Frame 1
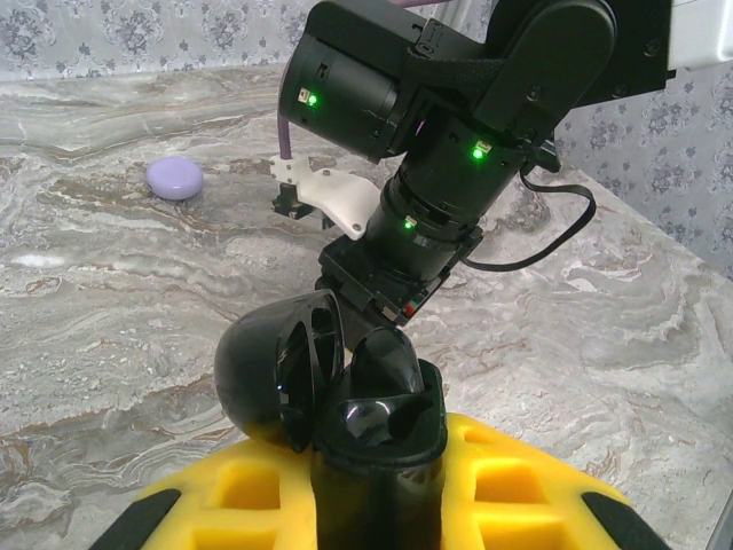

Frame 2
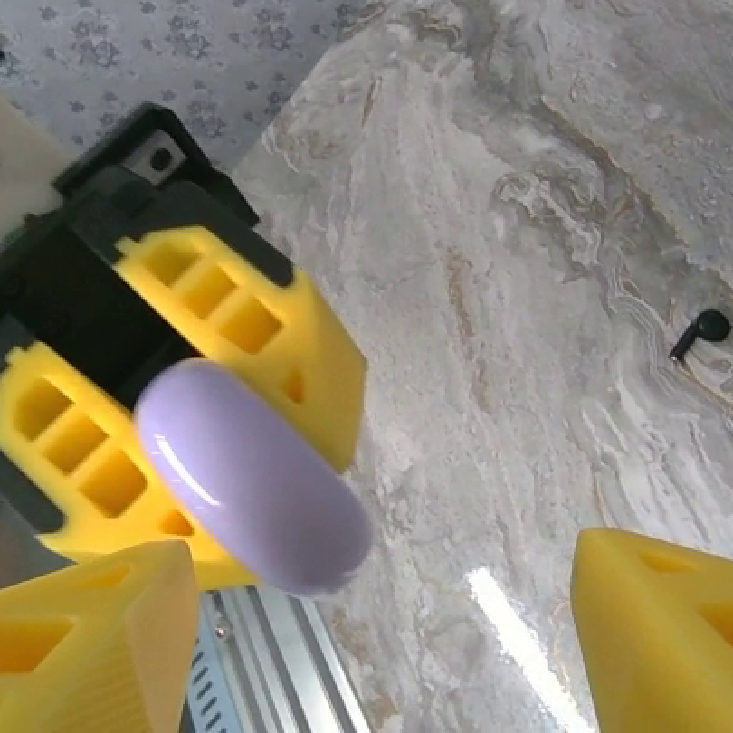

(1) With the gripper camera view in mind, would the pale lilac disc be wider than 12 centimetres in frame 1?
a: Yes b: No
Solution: b
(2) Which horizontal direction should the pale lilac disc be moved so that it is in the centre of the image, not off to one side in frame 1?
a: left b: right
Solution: b
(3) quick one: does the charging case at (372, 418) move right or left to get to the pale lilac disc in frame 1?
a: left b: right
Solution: a
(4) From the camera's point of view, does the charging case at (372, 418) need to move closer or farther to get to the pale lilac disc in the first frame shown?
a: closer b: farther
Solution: b
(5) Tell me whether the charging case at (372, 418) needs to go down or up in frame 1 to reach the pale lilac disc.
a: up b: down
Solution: a
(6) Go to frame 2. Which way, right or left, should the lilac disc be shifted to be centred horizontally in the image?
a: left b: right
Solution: b
